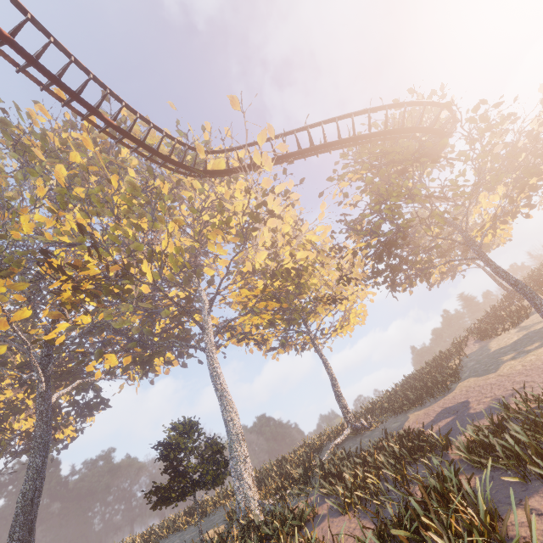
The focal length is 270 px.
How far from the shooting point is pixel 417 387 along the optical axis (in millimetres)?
22984

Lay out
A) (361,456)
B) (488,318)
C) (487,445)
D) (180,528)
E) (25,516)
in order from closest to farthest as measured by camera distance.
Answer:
(487,445) < (361,456) < (25,516) < (180,528) < (488,318)

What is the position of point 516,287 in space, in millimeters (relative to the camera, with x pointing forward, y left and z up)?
(16438, -14819, -950)

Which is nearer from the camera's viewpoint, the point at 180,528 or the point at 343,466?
the point at 343,466

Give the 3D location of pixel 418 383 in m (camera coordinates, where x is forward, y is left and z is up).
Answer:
(22.62, -12.27, -9.37)

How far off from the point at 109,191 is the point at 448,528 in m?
25.2

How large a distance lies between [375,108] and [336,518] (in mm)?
20077

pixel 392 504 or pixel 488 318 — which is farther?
pixel 488 318

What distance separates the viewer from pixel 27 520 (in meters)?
16.0

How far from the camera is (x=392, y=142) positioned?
19938 millimetres

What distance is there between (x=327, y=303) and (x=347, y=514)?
15.3m

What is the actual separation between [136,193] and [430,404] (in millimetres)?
24382

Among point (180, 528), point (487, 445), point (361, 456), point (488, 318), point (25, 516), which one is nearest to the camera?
point (487, 445)

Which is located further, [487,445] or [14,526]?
[14,526]

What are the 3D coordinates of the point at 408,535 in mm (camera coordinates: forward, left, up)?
(6484, -3273, -6312)

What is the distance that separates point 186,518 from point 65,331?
16806mm

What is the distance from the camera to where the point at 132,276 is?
1888 centimetres

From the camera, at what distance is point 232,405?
18359 mm

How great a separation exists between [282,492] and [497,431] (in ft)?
38.0

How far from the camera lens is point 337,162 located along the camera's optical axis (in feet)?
90.4

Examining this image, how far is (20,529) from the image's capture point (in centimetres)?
1561

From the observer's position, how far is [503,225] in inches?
843

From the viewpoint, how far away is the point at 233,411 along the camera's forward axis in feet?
59.1
